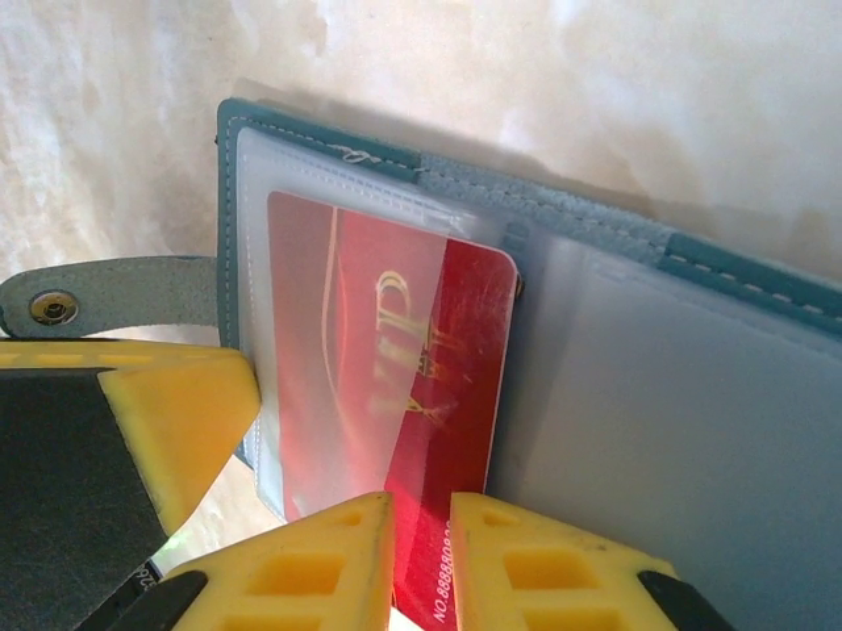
How do I get my jaws over to the card holder at [658, 421]? Need all three directions.
In the tool frame, the card holder at [658, 421] is offset from the fingertips by 30 mm right, 31 mm up and 14 mm back.

